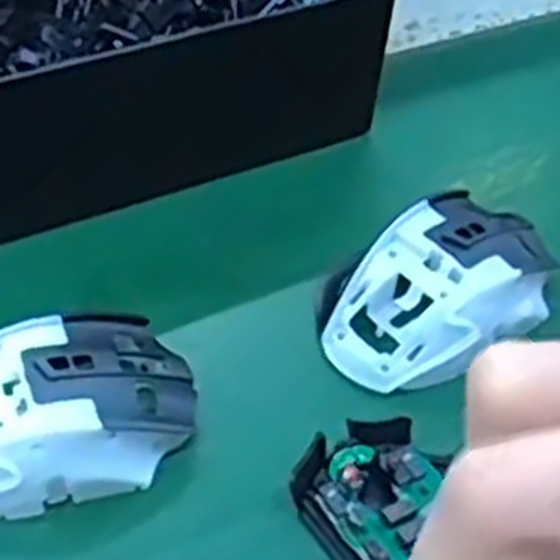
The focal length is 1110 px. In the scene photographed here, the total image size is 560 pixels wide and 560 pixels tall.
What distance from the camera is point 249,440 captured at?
0.431 metres

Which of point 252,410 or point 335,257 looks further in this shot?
point 335,257

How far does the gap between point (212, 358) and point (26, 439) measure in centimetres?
9.0

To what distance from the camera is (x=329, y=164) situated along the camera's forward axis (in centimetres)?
56.3

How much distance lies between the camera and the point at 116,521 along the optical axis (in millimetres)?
405

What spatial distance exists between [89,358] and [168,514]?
0.065 m

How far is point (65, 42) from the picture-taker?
492 millimetres

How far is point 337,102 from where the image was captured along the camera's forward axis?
0.544 meters

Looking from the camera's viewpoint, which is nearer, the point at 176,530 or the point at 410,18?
the point at 176,530

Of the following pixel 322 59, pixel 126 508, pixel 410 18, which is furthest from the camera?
pixel 410 18

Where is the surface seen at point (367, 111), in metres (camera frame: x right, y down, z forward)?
(0.043, -0.084, 0.557)

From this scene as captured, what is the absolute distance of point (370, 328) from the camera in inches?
18.05

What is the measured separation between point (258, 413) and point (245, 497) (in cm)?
3.5

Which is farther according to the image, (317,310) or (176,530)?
(317,310)

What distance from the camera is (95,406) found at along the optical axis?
0.396m

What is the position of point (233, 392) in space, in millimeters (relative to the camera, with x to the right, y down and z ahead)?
(-18, 44, 441)

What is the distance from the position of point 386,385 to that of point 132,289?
0.404 ft

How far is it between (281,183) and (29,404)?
20.0 cm

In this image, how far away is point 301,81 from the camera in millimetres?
524

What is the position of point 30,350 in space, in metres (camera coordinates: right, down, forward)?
(-0.092, 0.026, 0.407)

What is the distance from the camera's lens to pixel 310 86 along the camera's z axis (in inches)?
20.77

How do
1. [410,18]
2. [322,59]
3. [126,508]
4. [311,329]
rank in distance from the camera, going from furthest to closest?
[410,18]
[322,59]
[311,329]
[126,508]
